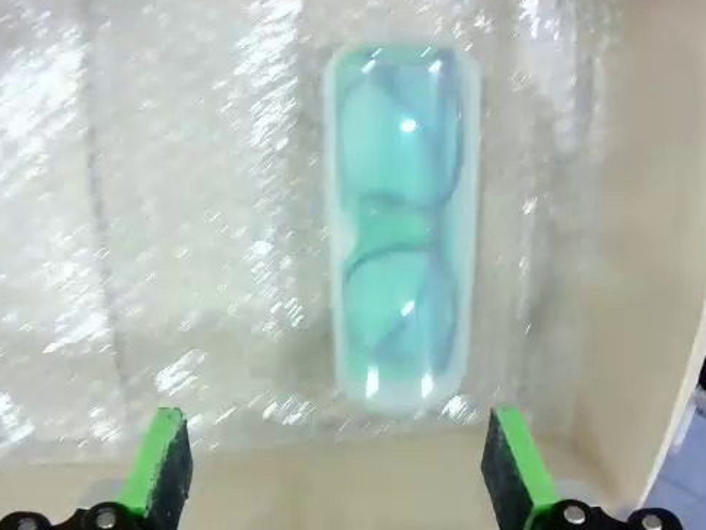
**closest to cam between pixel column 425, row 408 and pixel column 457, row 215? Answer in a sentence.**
Pixel column 457, row 215 is in front.

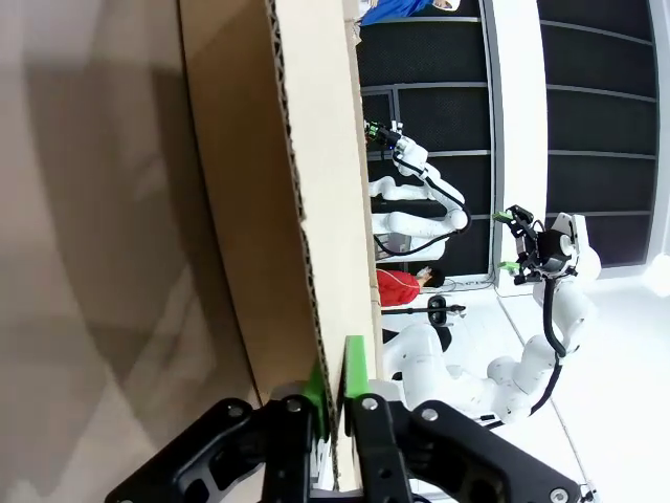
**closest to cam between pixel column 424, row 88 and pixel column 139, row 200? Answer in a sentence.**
Pixel column 139, row 200 is in front.

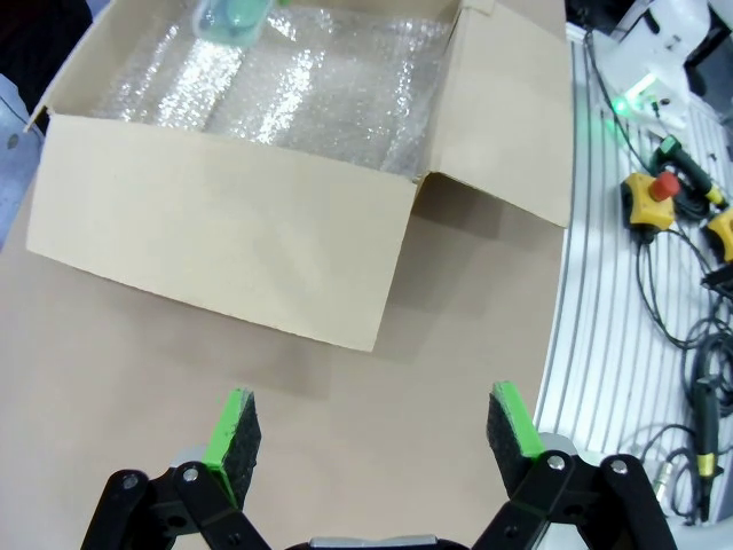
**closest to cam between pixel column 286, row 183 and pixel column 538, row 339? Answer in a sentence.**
Pixel column 286, row 183 is in front.

